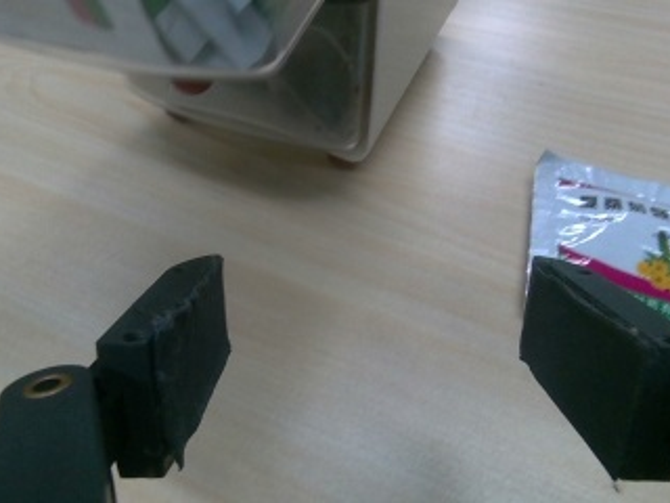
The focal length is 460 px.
the silvery foil sachet located at (620, 246)–the spot at (631, 235) distance ... 0.8 cm.
the spot at (392, 478)–the spot at (488, 302) distance ... 7.4 cm.
the spot at (662, 361)–the spot at (51, 95) distance ... 29.5 cm.
the spot at (467, 42)–the spot at (467, 147) distance ... 10.2 cm.
depth to the silvery foil sachet located at (620, 246) ... 17.9 cm.
the spot at (488, 302) depth estimate ... 17.3 cm.
the spot at (51, 95) distance from lens ... 25.0 cm.
